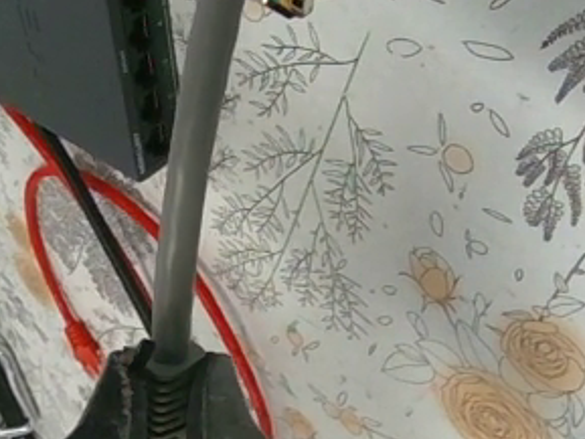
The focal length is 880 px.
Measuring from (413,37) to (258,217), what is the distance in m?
0.11

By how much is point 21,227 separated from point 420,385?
10.94 inches

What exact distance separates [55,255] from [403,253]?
26.2 cm

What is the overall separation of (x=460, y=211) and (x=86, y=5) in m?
0.13

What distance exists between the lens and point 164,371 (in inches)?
5.12

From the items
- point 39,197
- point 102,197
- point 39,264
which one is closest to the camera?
point 102,197

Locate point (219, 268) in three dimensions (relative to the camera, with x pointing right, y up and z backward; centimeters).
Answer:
(-3.1, -2.0, -36.5)

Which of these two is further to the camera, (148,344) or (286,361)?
(286,361)

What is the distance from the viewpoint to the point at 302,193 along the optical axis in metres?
0.30

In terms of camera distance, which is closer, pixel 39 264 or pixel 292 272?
pixel 292 272

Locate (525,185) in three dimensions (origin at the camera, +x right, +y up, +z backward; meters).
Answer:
(0.059, 0.008, -0.235)

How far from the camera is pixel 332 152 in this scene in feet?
0.91

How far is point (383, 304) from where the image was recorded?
0.30 meters

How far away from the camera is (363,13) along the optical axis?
0.24 meters

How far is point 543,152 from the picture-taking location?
0.23 meters

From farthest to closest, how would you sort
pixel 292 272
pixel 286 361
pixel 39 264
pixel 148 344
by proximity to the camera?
1. pixel 39 264
2. pixel 286 361
3. pixel 292 272
4. pixel 148 344

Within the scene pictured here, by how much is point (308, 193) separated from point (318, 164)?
14 mm

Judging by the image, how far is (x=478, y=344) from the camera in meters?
0.28

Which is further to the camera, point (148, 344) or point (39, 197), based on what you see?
point (39, 197)

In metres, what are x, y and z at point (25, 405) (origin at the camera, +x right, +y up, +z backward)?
(-0.222, -0.155, -0.702)

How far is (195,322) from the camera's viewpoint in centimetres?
40.5

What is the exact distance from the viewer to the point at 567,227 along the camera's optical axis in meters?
0.23

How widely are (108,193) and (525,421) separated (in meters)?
0.20
